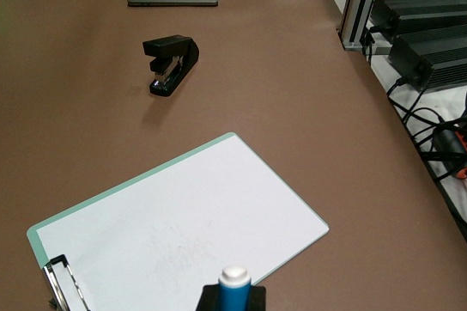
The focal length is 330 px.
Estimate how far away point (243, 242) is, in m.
0.41
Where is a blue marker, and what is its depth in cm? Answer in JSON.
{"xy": [235, 277], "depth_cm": 14.6}
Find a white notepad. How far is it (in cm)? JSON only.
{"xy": [154, 239], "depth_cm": 40.4}
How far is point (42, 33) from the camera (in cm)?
68.5
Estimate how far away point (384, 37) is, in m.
0.75
